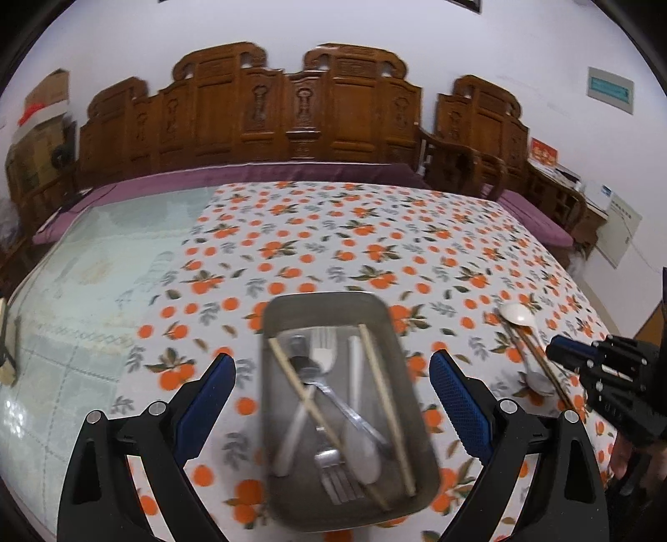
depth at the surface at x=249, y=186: 58.4 centimeters
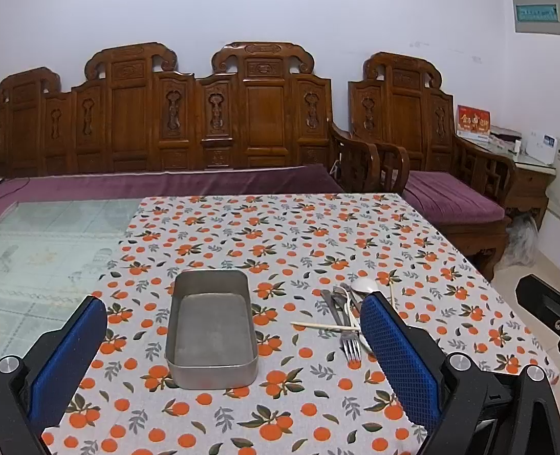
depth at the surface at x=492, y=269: 133.2 centimeters
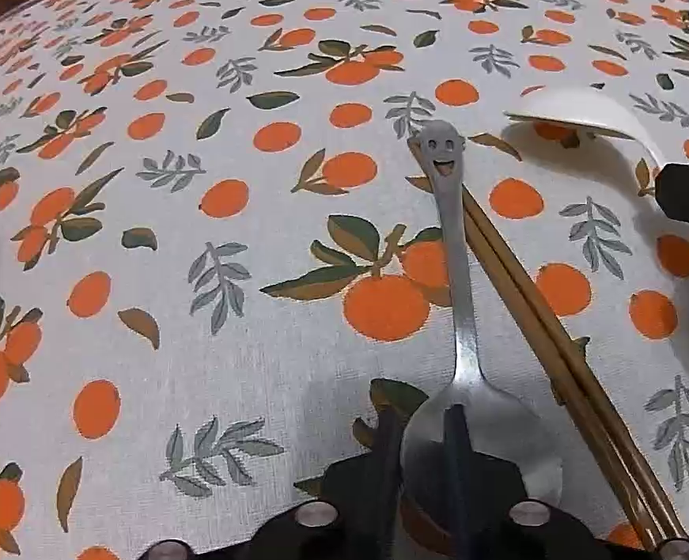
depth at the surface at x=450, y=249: 16.5 centimeters
